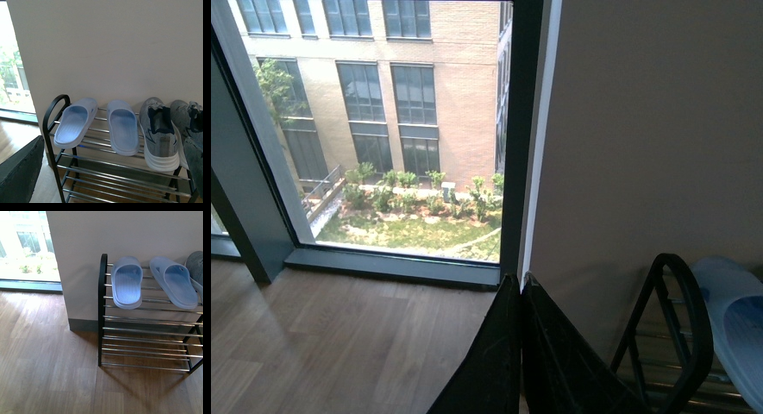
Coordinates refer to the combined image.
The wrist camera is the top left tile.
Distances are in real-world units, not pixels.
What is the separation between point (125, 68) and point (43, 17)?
0.314 metres

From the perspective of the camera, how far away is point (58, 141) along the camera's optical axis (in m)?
0.457

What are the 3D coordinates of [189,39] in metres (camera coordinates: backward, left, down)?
(-0.484, -0.252, -0.178)

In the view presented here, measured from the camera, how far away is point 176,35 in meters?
0.487

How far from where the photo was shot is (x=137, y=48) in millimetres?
528

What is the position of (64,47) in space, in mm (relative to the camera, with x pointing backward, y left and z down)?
(-580, 128, -186)

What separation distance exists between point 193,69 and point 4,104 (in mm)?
1550

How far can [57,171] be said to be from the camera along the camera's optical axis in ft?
2.069

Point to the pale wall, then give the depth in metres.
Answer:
(134,46), 0.528 metres

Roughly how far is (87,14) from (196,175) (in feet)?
1.723

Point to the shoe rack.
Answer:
(91,169)

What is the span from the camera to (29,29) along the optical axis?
22.54 inches

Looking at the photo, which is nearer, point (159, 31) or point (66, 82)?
point (159, 31)

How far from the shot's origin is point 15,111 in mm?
1519

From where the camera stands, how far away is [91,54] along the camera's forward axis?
0.572m

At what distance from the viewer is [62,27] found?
0.544 meters

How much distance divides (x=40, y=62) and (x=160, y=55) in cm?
42.3

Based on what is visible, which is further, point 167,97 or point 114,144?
point 167,97
